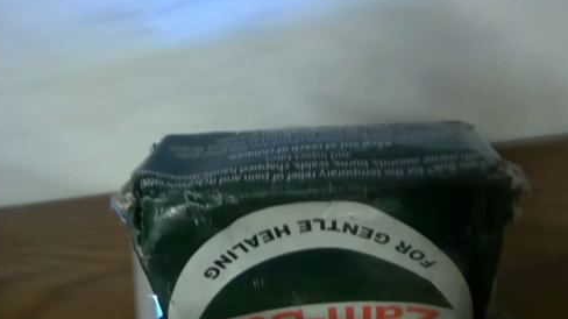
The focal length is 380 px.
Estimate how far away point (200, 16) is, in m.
0.180
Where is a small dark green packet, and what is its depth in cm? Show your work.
Pixel: (318, 231)
Edge pixels: (143, 268), (498, 255)
Apparent span = sqrt((498 - 143)^2 + (268 - 255)^2) = 355 px
True span: about 6.1 cm
Depth = focal length * true span / apparent span = 380 * 6.1 / 355 = 6.5 cm
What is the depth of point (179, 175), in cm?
6.5
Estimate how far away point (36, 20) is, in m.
0.187
